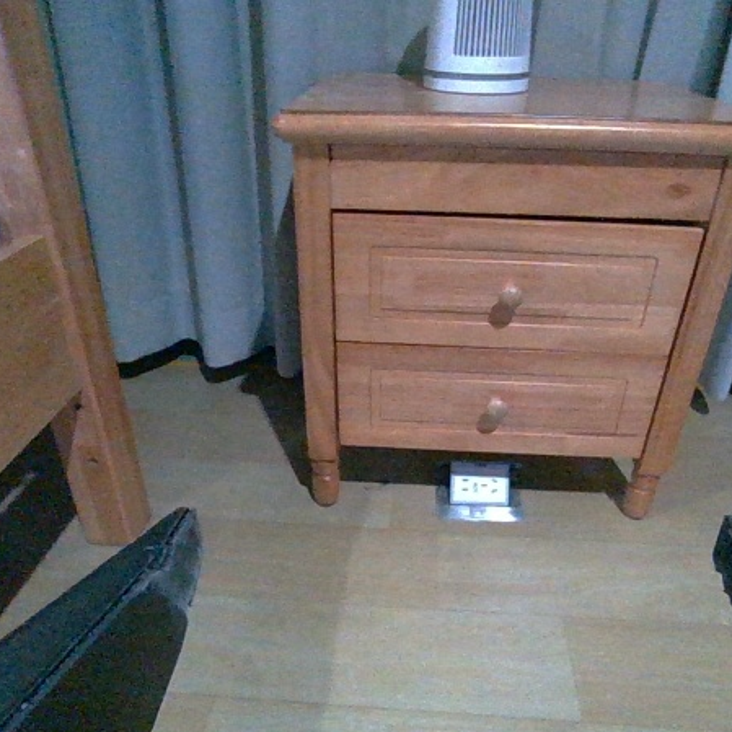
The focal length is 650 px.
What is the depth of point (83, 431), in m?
0.68
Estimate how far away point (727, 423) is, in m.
1.07
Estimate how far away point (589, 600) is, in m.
0.74
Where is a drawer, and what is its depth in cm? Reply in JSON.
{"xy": [421, 277], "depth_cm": 66.2}
